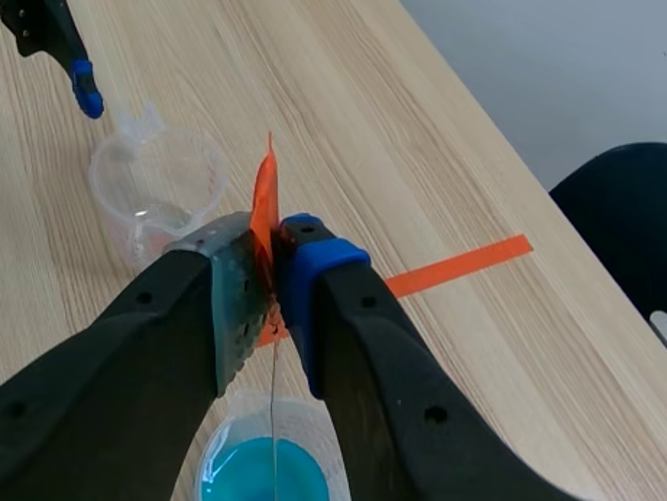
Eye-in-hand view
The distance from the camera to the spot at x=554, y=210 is 59 centimetres.
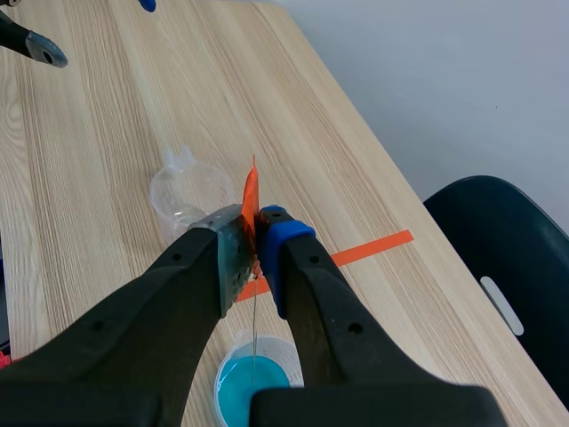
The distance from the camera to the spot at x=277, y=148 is 59 centimetres.
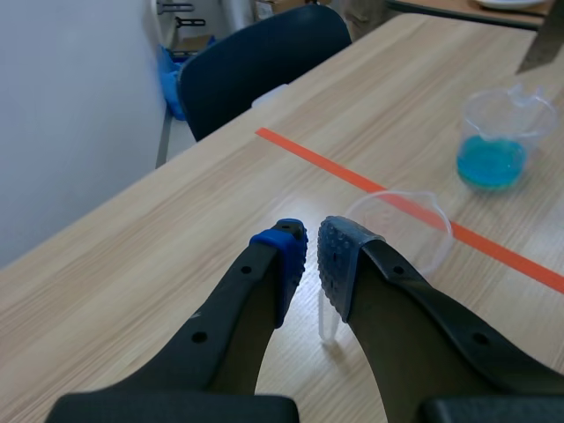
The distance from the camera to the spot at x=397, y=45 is 71 centimetres.
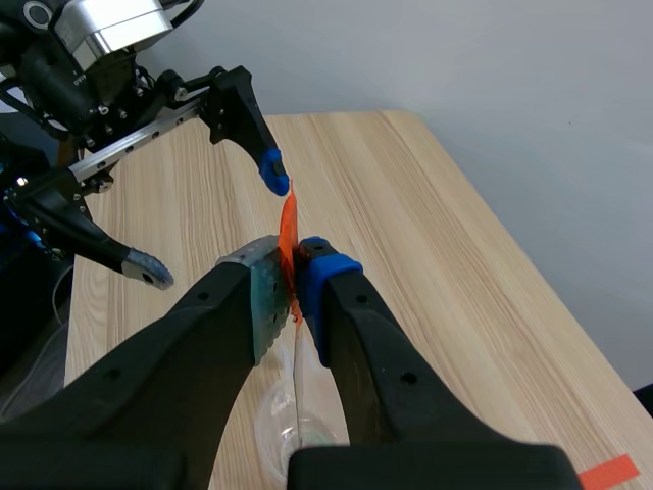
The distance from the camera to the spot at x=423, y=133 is 76 centimetres.
